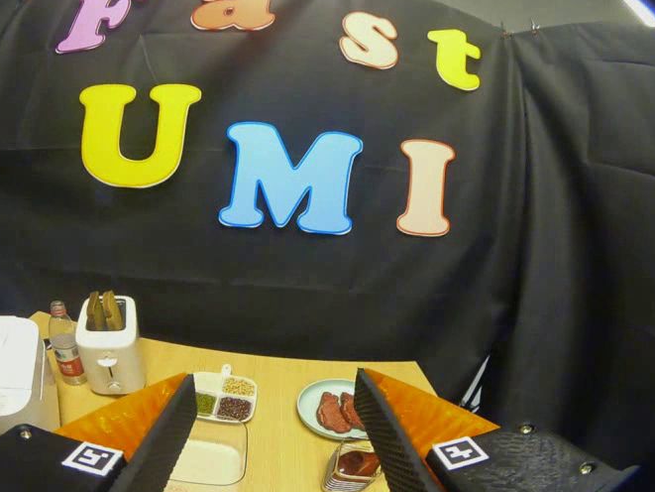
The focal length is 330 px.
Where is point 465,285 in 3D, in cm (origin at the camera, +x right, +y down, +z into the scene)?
(42.1, 13.1, 89.3)

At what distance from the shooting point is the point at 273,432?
19.51 inches

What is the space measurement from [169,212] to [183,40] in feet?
1.744

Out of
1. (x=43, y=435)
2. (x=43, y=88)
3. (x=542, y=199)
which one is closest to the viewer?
(x=43, y=435)

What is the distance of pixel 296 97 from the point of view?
2.366 ft

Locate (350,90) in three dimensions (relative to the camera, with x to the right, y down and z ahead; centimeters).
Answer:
(7.7, -46.2, 75.2)

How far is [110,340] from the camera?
17.23 inches

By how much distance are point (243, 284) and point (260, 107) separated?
20.24 inches

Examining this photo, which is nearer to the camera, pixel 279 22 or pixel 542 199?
pixel 279 22

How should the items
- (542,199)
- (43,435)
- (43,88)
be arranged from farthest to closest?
(542,199), (43,88), (43,435)

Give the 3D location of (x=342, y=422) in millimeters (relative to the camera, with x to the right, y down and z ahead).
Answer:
(45, 390, 539)

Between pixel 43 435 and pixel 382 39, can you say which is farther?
pixel 382 39

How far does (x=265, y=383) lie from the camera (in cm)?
64.4

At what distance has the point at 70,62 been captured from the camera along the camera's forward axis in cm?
50.7

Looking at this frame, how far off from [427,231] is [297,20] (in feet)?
2.504

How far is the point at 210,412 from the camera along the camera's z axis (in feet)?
1.648

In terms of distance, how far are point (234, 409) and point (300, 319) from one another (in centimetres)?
36.5

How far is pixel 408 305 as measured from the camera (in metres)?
0.903

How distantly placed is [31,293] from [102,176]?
1.559ft

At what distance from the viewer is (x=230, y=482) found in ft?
1.149

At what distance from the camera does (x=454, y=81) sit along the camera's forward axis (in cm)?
82.4

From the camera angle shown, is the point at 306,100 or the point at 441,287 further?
the point at 441,287

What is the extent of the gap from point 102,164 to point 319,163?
556mm
